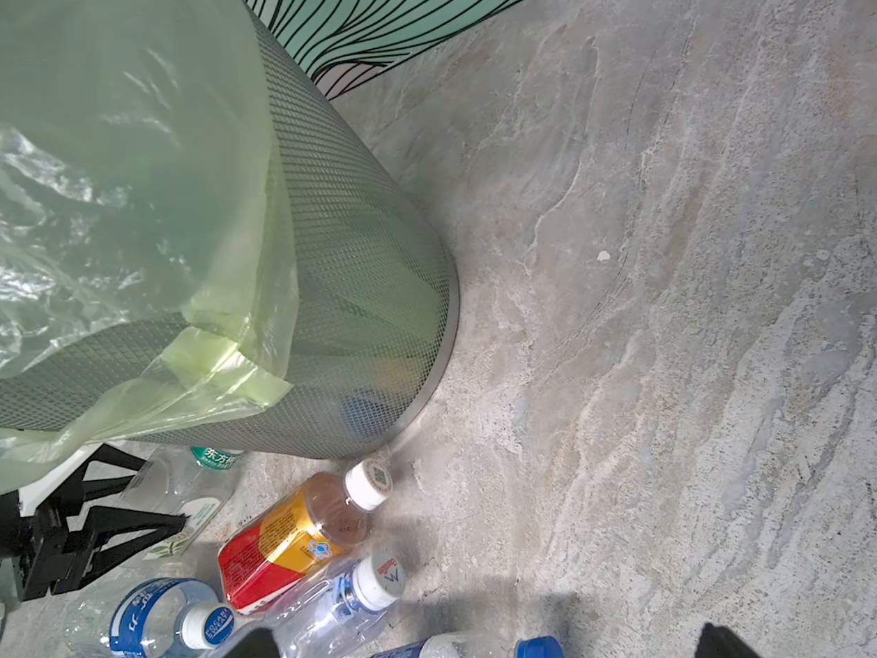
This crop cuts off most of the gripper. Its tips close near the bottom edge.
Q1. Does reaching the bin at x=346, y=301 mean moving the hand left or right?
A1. left

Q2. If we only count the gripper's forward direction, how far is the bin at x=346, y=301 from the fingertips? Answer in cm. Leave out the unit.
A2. 18.8

